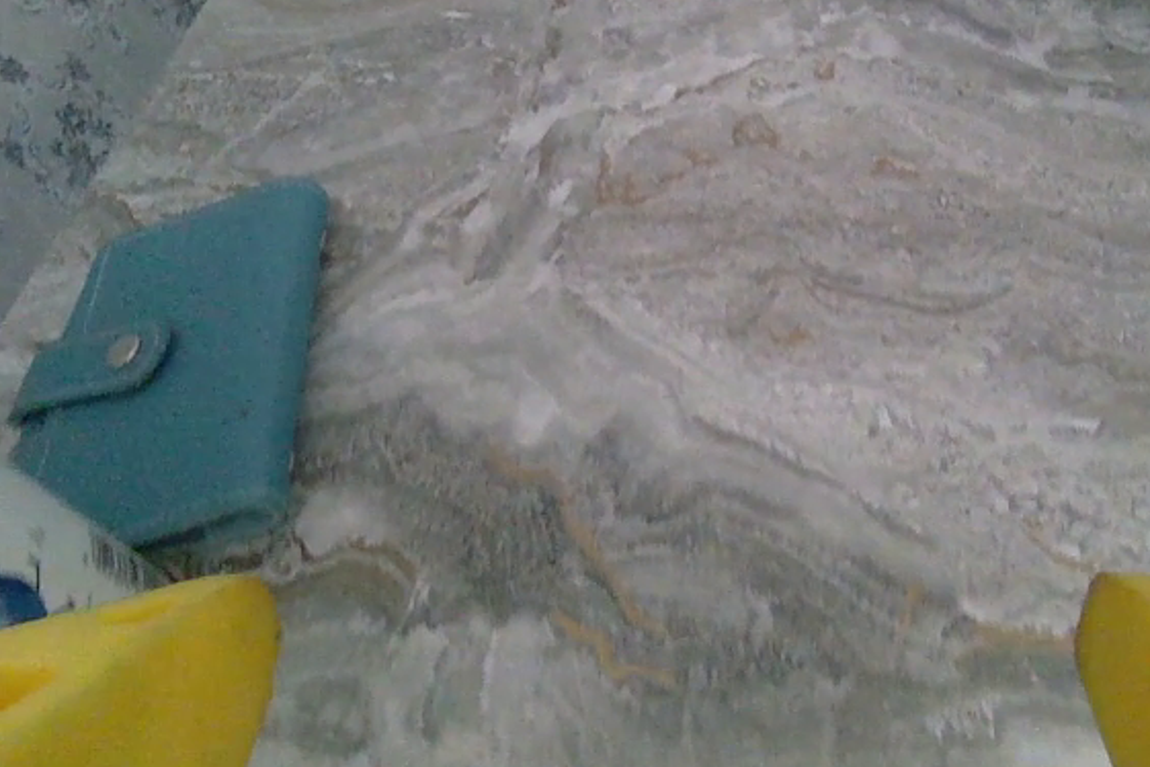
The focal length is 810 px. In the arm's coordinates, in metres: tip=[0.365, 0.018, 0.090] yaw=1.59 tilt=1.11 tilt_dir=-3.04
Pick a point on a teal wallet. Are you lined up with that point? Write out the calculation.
Teal wallet: pixel (154, 415)
Going straight down, the gripper lands at: (734, 742)
Offset right in the picture ≈ -0.139 m
Offset up in the picture ≈ 0.071 m
Picture right, in the arm's axes = (cos(yaw), sin(yaw)) = (cos(1.59), sin(1.59)) = (-0.019, 1.000)
Picture up, in the arm's axes = (-sin(yaw), cos(yaw)) = (-1.000, -0.019)
Move = offset right · picture right + offset up · picture up = -0.139 · (-0.019, 1.000) + 0.071 · (-1.000, -0.019) = (-0.068, -0.140) m
Target = tip + move = (0.365, 0.018) + (-0.068, -0.140) = (0.297, -0.122) m
Length of the move = √((-0.068)² + (-0.140)²) = 0.156 m
Lined up (within 0.02 m)? 0.156 ≥ 0.02, so no
